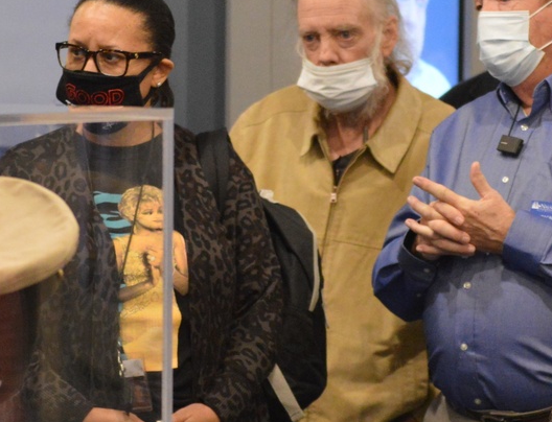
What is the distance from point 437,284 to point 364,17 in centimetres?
93

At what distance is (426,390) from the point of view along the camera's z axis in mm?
6784

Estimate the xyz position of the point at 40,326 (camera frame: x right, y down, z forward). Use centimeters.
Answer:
(-31, 15, 372)

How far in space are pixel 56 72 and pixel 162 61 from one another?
8.53ft

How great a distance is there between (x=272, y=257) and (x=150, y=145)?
5.90ft

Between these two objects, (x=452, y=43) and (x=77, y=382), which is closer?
(x=77, y=382)

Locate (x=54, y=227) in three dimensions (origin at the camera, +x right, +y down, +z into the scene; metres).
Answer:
(-0.29, 0.02, 3.77)

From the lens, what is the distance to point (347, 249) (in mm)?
6802

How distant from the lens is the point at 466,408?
19.8ft

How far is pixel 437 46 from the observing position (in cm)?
853

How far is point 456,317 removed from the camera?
596cm

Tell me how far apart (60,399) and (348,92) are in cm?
304

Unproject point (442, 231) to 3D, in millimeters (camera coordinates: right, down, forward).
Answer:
(342, 42, 5835)

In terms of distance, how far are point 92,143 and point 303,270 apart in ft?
7.01

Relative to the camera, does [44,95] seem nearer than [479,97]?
No

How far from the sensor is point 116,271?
391cm

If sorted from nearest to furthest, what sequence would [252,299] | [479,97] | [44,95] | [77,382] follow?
1. [77,382]
2. [252,299]
3. [479,97]
4. [44,95]

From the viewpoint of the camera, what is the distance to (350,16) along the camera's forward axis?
6768 millimetres

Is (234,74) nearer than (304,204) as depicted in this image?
No

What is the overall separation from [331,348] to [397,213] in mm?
517

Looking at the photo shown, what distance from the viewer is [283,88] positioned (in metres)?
7.61

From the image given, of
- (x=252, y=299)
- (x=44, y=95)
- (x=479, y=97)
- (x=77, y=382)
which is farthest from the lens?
(x=44, y=95)

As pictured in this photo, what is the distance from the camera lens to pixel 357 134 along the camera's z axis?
22.9 ft
